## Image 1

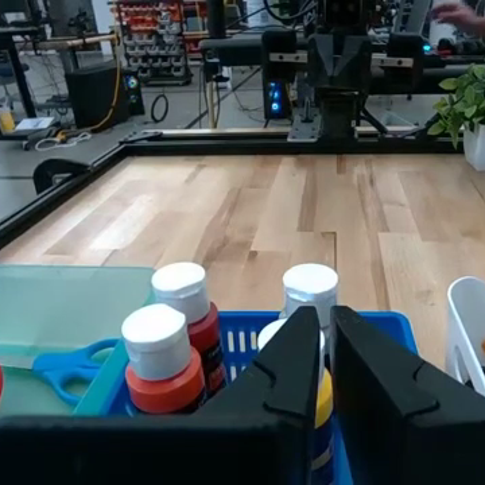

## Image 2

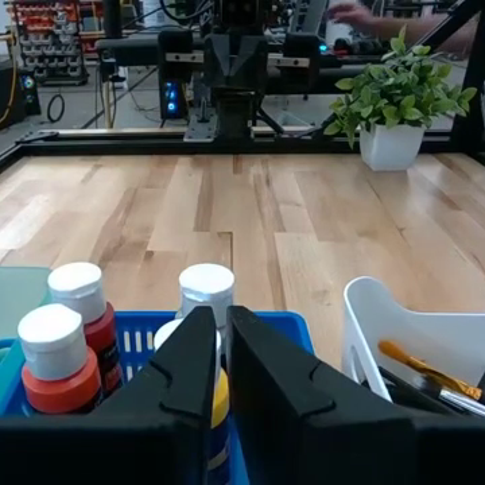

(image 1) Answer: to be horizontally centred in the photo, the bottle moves right.
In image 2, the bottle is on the left.
